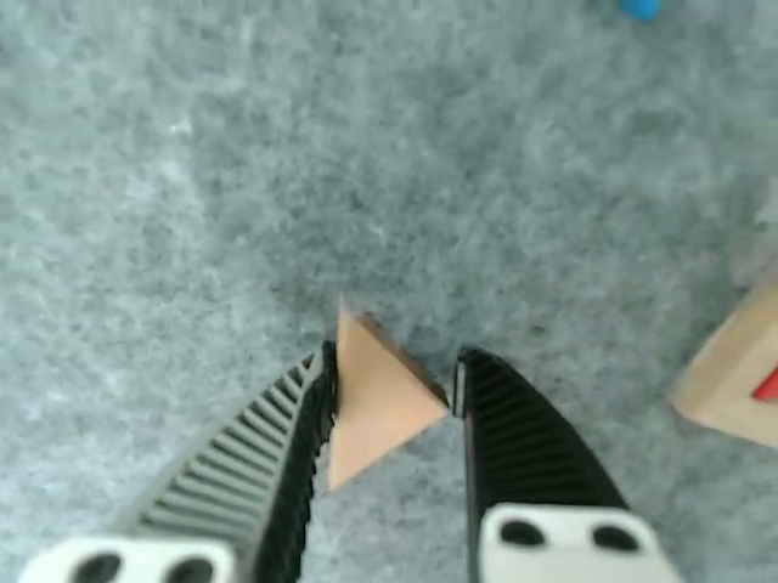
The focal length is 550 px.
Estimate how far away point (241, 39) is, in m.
0.09
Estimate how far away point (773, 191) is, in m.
0.10
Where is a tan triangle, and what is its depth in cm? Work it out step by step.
Location: (376, 413)
Edge pixels: (337, 397), (446, 404)
Apparent size = √((446 - 337)² + (404 - 397)²) = 109 px
Physical size ≈ 2.4 cm
Distance = focal length · physical size / apparent size = 550 · 2.4 / 109 = 12.1 cm
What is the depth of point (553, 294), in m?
0.11
